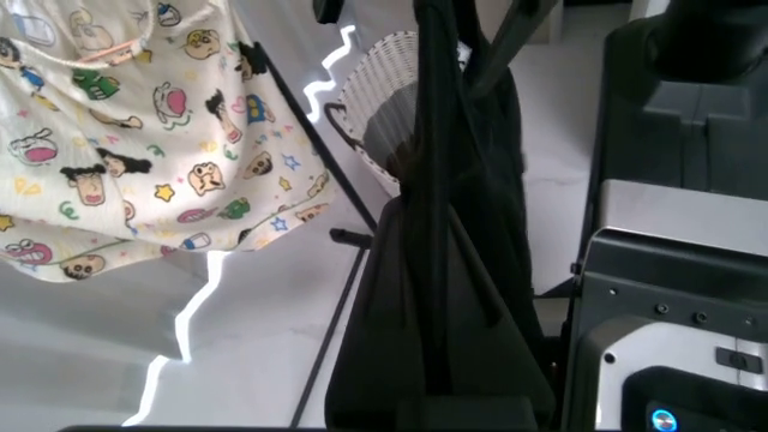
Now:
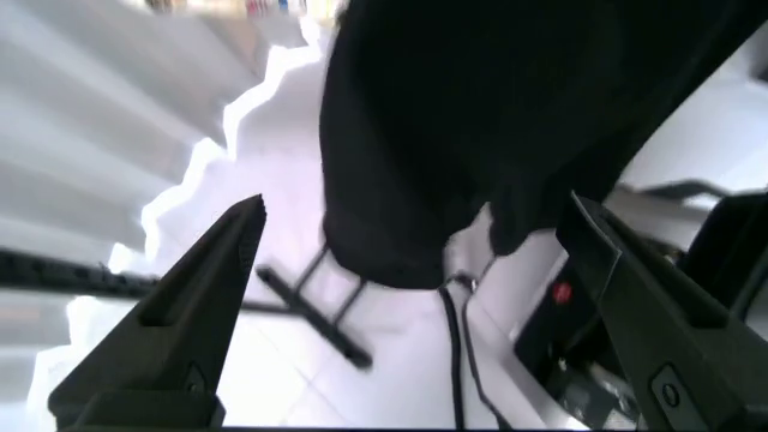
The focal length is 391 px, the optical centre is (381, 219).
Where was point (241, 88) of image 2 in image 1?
[181, 289]
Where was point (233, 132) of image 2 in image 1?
[179, 333]
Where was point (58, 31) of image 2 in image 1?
out of view
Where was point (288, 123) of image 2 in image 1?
[232, 309]
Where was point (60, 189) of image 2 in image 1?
out of view
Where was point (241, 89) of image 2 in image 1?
[181, 291]
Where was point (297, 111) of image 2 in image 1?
[238, 296]
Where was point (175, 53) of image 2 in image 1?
[110, 282]
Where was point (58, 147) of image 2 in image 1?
out of view
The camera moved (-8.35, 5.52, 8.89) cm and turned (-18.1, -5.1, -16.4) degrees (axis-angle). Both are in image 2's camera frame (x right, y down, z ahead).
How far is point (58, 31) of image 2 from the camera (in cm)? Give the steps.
Same point in image 1: out of view, so can't triangulate
Depth ≈ 73.3 cm
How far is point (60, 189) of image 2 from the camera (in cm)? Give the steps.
Same point in image 1: out of view, so can't triangulate
Depth ≈ 92.1 cm
